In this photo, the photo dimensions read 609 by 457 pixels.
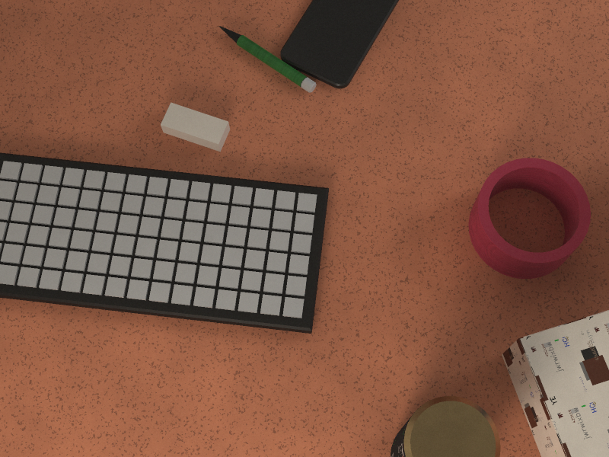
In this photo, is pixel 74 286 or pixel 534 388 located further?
pixel 74 286

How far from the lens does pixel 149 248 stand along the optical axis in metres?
0.76

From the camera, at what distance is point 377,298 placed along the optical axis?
0.76 meters

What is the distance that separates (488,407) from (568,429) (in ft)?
0.28

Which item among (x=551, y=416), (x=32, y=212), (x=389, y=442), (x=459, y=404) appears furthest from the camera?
(x=32, y=212)

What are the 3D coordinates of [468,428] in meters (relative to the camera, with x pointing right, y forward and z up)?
(0.112, 0.600, -0.137)

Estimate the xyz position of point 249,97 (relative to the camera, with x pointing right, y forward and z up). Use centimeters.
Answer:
(-5.2, 82.2, 12.3)

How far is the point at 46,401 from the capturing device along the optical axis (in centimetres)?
73.1

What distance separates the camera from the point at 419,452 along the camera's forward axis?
595mm

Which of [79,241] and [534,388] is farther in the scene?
[79,241]

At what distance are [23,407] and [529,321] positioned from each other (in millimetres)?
432

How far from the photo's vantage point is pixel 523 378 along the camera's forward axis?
0.70m

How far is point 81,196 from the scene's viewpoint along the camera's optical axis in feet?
2.54

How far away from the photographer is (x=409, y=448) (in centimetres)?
59.7

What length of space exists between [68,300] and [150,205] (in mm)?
107

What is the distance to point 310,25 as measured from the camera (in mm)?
837

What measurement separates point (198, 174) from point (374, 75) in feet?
0.64
